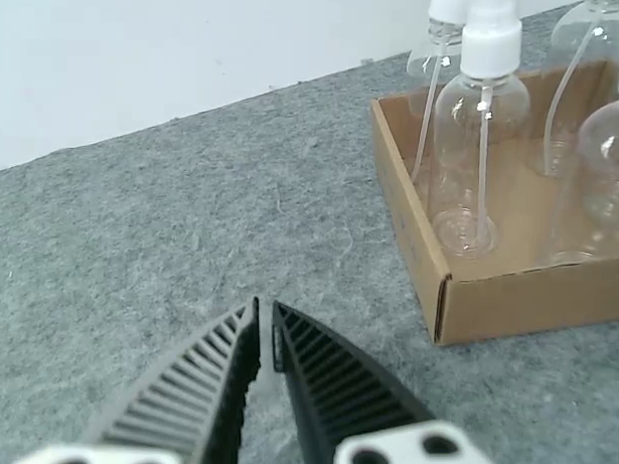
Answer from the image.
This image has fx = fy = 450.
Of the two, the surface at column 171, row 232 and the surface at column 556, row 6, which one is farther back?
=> The surface at column 556, row 6
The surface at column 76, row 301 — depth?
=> Roughly 10.9 inches
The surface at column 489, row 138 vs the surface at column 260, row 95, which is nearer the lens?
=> The surface at column 489, row 138
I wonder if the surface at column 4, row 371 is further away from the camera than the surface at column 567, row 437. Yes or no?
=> Yes
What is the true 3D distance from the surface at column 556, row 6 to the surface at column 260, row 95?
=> Roughly 12.8 inches
